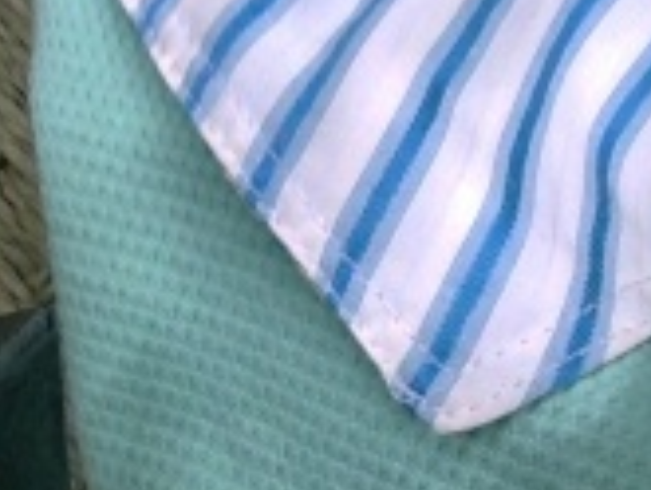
Measure how far the spot at pixel x=629, y=393 and the spot at pixel x=297, y=37 are from each other. (Unit: centimetres) Answer: around 6.0 cm
Give the depth of the spot at pixel x=605, y=448 relative to the camera. (Unit: centimetres) Answer: around 9.8 cm
Give me the range from the camera to the spot at pixel x=65, y=57. (Unit: centimetres) Answer: around 11.7 cm
How far is it from the spot at pixel x=65, y=57 over to the spot at pixel x=585, y=440 in centimetres? Answer: around 8.3 cm
